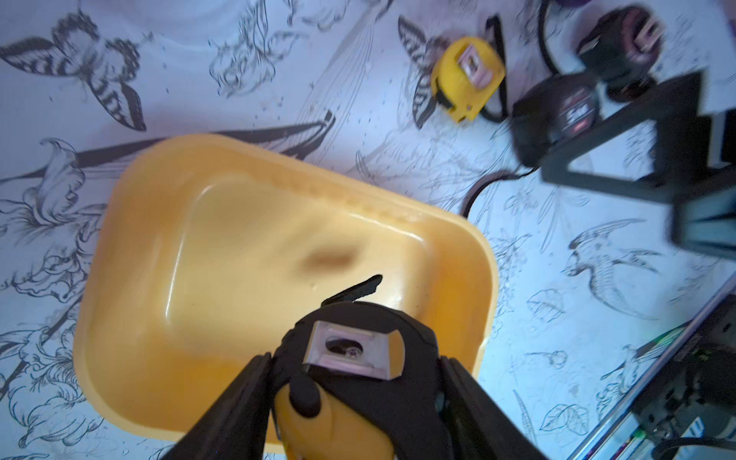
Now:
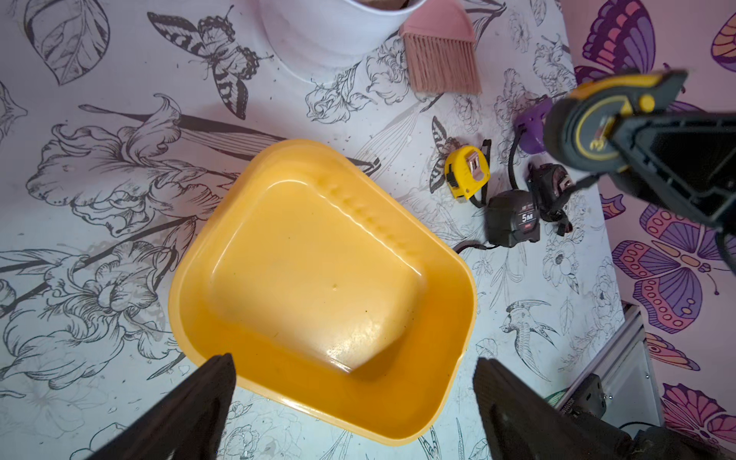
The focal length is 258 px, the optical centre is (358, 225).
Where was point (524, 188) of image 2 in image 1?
[574, 66]
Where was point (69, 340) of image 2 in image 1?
[64, 403]
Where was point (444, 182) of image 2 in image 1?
[436, 106]
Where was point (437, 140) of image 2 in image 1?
[412, 51]
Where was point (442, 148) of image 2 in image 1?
[423, 60]
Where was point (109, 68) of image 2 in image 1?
out of view
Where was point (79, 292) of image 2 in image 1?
[54, 361]
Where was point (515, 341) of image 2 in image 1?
[589, 283]
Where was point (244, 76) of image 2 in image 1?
[127, 77]
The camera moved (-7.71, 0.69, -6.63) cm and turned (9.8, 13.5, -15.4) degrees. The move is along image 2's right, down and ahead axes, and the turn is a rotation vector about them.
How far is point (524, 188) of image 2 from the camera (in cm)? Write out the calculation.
Match in image 1: (574, 66)
Lens distortion: small, but non-square pixels can throw off triangulation
Estimated depth ≈ 39.3 cm
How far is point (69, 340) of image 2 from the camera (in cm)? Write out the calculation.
Match in image 1: (64, 403)
Lens distortion: small, but non-square pixels can throw off triangulation
Estimated depth ≈ 17.7 cm
